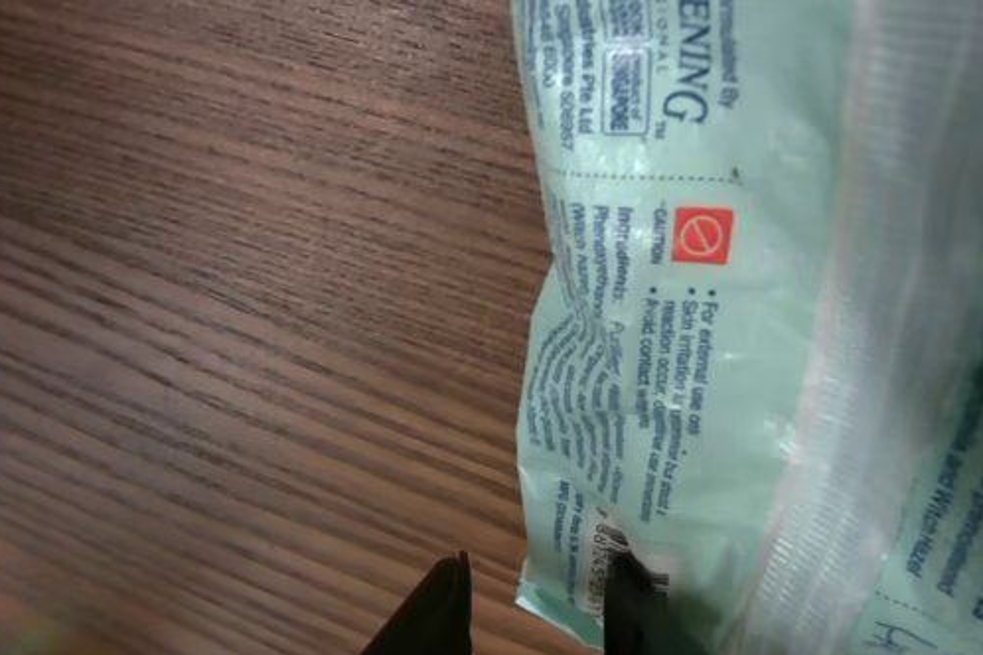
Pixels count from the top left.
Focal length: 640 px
**Can you tell me the distance from the gripper's fingers to the pale green plastic packet (m)? Round it. Number only.**
0.05

